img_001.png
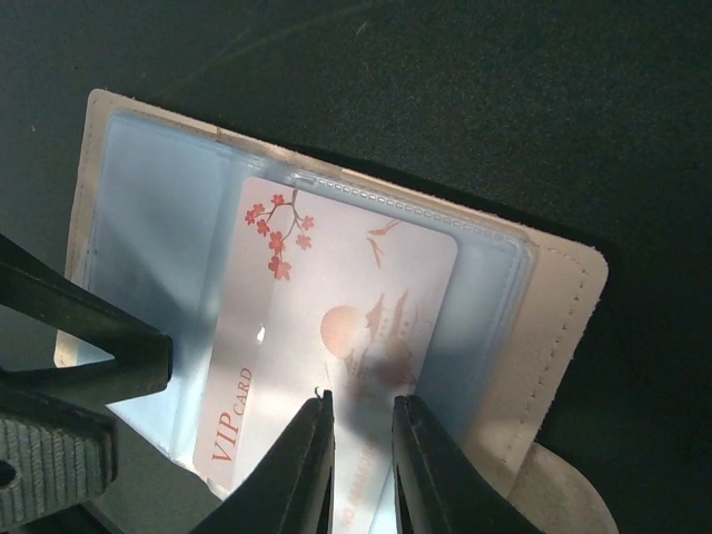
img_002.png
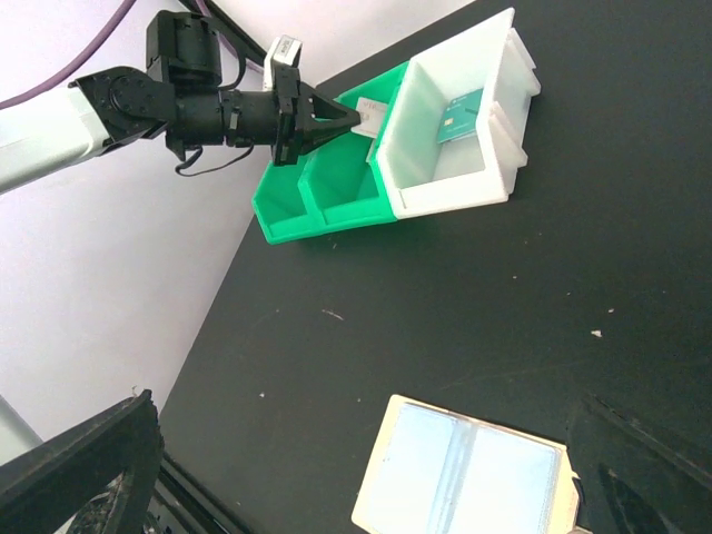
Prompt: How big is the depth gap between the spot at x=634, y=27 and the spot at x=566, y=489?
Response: 13.5 cm

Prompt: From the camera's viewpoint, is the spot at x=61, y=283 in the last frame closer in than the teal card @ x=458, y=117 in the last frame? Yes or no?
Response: No

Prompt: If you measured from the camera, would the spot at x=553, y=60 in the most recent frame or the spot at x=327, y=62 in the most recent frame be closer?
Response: The spot at x=553, y=60 in the most recent frame

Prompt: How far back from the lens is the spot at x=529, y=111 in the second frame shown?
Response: 42.8 cm

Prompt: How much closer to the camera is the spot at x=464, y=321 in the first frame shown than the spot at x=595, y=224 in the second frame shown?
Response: 23.5 cm

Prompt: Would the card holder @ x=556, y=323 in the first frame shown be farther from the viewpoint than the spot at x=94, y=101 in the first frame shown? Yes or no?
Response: No

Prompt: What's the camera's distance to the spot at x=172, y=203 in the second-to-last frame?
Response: 12.8 cm

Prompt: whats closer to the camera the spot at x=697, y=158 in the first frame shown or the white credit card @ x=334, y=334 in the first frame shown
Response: The spot at x=697, y=158 in the first frame shown

